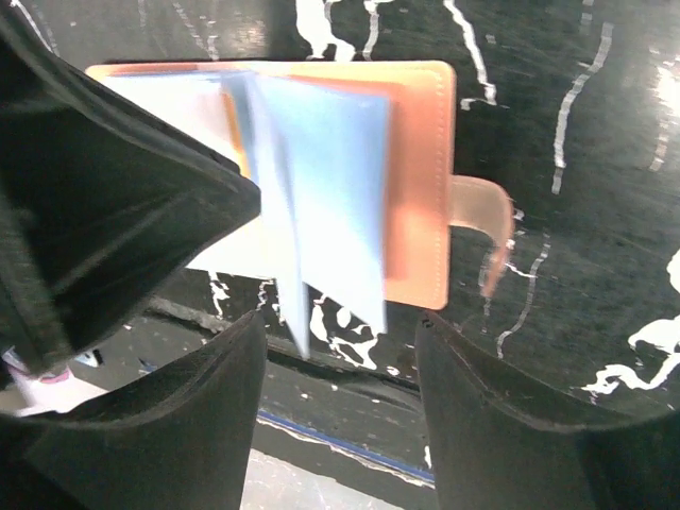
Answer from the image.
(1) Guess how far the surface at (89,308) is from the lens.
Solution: Somewhere near 121 millimeters.
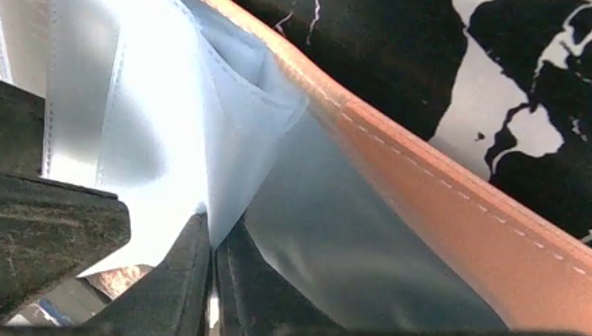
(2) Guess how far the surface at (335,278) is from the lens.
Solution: Somewhere near 127 millimeters.
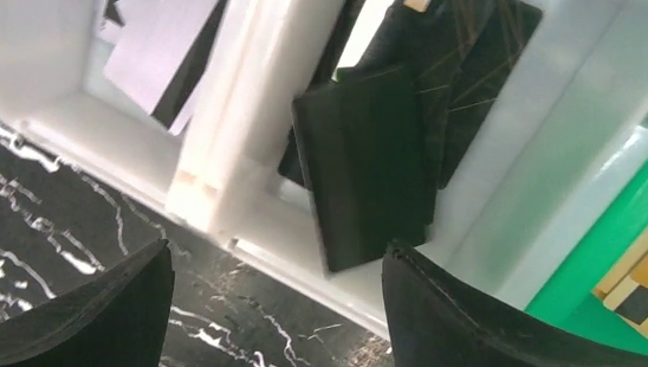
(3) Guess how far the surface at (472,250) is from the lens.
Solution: Somewhere near 233 millimeters.
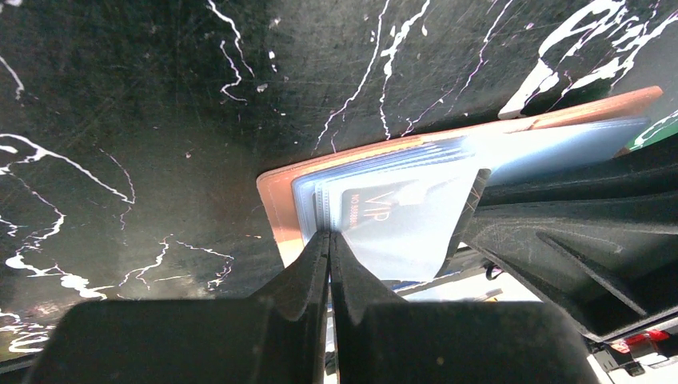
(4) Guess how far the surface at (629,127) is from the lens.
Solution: Somewhere near 145 millimeters.
